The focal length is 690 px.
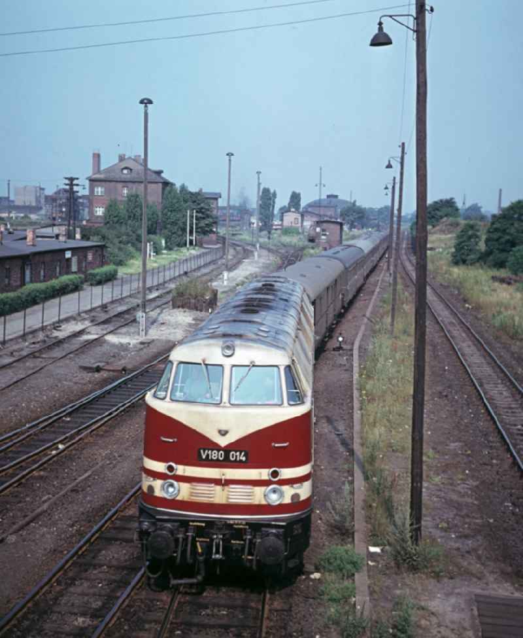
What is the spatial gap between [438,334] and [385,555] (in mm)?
21319

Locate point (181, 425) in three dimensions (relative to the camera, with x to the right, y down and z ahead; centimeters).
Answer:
(-102, 135, 876)

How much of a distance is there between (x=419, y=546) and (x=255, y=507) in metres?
3.23

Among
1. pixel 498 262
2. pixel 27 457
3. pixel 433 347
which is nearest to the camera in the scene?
pixel 27 457

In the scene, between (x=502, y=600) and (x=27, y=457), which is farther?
(x=27, y=457)

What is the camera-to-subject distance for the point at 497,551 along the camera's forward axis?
10.9 meters

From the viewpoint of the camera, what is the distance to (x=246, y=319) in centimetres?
1095

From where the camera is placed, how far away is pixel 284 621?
8.67 m

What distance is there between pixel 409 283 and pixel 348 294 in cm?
1976

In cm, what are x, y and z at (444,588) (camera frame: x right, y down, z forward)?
(258, 380, 970)

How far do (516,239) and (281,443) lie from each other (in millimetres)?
52107

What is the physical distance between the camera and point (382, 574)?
10.1 m

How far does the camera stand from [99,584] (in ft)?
30.9

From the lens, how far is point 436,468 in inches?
575

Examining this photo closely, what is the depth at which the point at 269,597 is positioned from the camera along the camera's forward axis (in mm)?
9250

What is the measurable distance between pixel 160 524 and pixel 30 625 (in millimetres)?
1928

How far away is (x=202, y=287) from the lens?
37.8m

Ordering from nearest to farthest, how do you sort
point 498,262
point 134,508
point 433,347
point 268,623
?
point 268,623, point 134,508, point 433,347, point 498,262

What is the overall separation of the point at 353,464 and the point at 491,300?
28.1 metres

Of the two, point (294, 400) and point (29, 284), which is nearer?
point (294, 400)

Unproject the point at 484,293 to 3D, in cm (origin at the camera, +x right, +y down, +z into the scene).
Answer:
(1408, -161, 4331)

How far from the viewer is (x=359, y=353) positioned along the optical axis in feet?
86.3

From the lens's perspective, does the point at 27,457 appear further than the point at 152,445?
Yes
